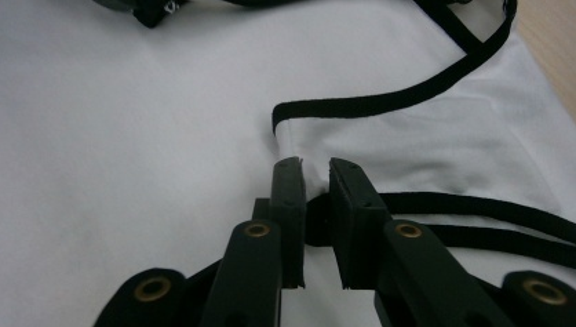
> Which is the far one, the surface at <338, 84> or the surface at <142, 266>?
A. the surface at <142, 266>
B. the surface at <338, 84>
B
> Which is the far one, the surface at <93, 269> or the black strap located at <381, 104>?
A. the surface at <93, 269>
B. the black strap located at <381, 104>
B
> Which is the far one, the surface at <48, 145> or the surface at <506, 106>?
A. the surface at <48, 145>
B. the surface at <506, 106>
B
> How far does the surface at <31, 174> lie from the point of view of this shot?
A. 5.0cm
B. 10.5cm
B
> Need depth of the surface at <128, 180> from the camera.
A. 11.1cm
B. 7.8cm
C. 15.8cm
A
